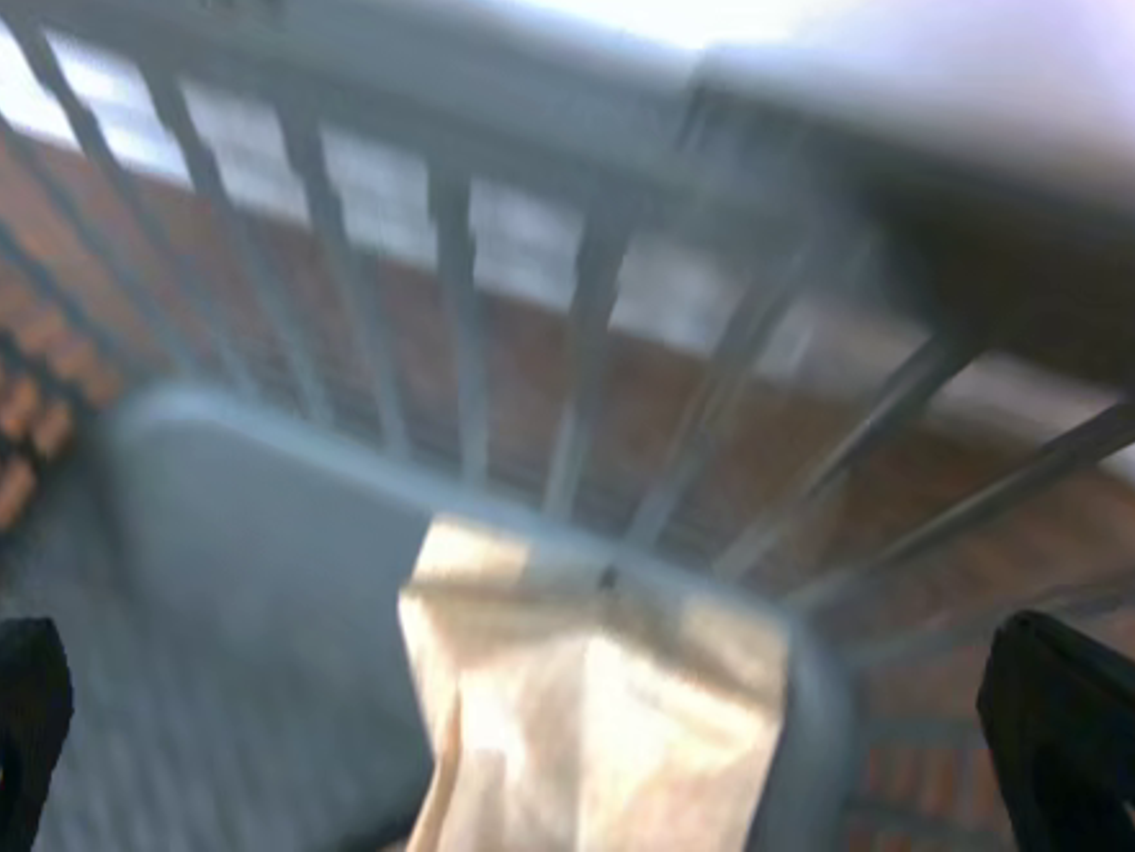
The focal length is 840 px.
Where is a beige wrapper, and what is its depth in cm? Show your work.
Location: (600, 683)
Opposite edges: (418, 685), (783, 685)
Apparent size = 783 - 418 = 365 px
Physical size ≈ 15.2 cm
Depth = focal length × physical size / apparent size = 840 × 15.2 / 365 = 35.0 cm
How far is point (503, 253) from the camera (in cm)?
20.4
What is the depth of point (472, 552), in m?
0.367
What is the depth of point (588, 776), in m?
0.333
